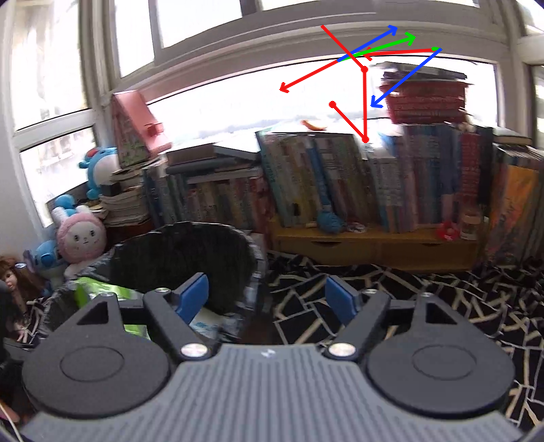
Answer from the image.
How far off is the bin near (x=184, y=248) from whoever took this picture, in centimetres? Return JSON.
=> {"answer_cm": 37.0}
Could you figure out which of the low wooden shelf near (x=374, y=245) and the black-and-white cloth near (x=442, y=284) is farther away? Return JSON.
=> {"answer": "low wooden shelf"}
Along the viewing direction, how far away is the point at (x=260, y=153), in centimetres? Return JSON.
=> {"answer_cm": 56.9}
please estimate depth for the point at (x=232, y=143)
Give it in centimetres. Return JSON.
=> {"answer_cm": 58.5}
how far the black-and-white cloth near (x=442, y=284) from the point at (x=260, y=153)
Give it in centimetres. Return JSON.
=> {"answer_cm": 49.5}
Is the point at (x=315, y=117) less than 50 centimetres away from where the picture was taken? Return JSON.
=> {"answer": false}
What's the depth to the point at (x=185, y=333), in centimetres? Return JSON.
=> {"answer_cm": 6.3}
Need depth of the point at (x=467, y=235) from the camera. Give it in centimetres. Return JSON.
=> {"answer_cm": 41.9}
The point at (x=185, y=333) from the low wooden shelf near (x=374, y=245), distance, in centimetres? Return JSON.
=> {"answer_cm": 52.6}
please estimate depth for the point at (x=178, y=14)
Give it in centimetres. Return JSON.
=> {"answer_cm": 58.6}
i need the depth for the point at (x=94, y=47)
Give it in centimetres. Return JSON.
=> {"answer_cm": 68.9}
